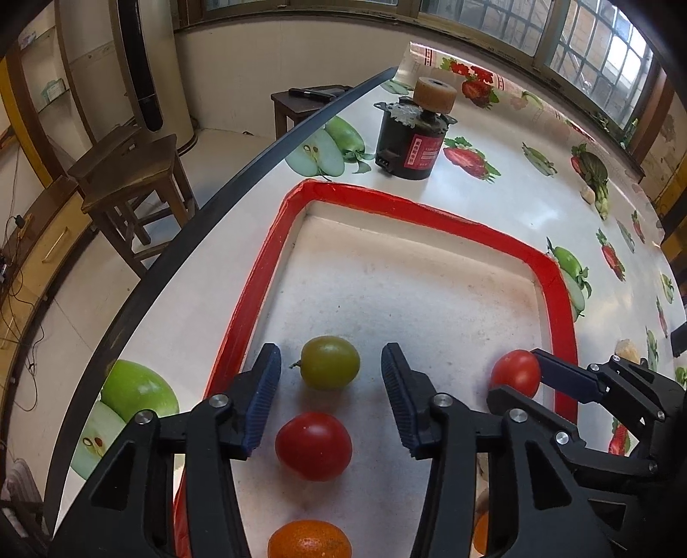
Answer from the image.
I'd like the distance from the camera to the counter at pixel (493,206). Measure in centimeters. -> The depth is 21.6 centimeters.
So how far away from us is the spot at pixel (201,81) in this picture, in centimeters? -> Approximately 121.7 centimeters.
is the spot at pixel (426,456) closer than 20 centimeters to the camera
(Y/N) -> Y.
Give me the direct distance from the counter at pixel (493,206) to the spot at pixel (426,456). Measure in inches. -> They're about 9.4 inches apart.
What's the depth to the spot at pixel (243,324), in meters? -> Its depth is about 0.116 meters.
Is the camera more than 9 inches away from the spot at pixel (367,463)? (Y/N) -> N.
